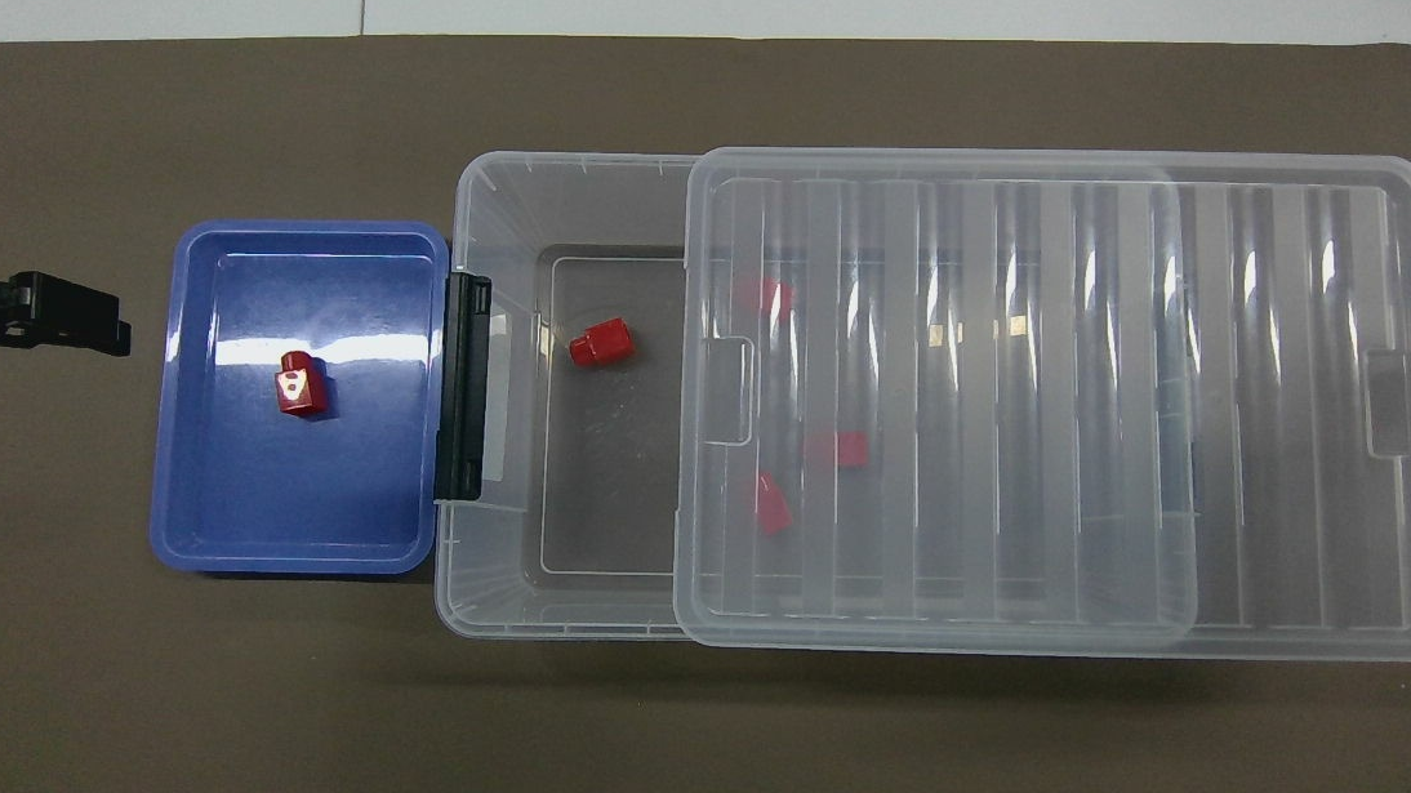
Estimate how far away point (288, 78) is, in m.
0.89
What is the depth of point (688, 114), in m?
0.89
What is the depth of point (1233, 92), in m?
0.89
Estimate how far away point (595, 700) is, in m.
0.82
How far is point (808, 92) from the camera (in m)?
0.89
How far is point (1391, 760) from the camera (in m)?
0.82
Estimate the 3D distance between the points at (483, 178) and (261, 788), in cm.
59.1
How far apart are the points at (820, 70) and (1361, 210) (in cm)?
48.7
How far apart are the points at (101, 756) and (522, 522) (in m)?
0.44
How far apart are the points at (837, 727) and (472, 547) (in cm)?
38.4
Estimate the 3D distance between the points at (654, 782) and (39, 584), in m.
0.61
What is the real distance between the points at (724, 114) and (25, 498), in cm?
77.3
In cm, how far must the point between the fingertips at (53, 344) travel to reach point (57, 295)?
11.2
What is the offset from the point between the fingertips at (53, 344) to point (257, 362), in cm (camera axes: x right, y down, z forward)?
-2.7, -0.5, 29.2
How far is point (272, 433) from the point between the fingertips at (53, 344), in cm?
29.4
